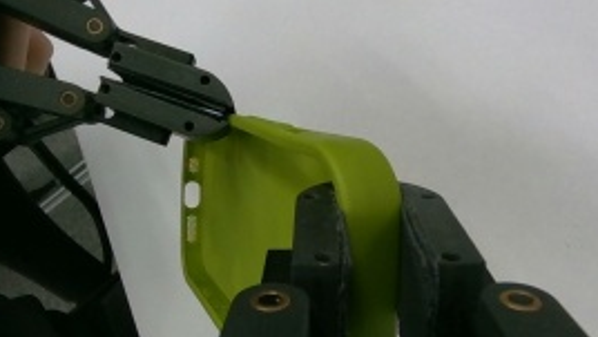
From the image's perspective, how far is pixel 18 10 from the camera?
0.509 ft

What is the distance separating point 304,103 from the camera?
0.987 feet

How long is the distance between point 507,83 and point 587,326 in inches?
4.97

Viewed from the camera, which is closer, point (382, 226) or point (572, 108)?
point (382, 226)

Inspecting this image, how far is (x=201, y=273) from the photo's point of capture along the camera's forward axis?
253 mm

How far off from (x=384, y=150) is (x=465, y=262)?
18.9 centimetres

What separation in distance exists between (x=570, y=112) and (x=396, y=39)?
113 mm

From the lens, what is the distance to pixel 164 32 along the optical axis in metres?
0.409

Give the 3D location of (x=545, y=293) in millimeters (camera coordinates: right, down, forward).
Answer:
(37, 19, 69)

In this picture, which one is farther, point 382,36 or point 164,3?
point 164,3

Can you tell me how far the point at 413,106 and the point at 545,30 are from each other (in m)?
0.080

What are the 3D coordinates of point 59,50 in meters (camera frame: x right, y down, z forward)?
(-0.221, -0.109, 0.465)

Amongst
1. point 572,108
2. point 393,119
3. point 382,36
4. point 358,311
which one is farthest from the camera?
point 382,36

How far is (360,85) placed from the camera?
0.950 ft

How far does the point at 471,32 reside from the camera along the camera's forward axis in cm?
27.5

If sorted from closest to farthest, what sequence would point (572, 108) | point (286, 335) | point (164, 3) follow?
point (286, 335), point (572, 108), point (164, 3)

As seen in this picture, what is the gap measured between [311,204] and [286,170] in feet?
0.219

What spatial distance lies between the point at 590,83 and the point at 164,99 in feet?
0.650

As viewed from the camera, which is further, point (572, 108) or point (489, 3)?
point (489, 3)

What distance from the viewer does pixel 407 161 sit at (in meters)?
0.249

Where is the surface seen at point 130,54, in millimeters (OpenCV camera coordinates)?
(-50, -34, 150)

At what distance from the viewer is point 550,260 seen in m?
0.195

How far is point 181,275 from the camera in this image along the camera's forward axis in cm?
27.1
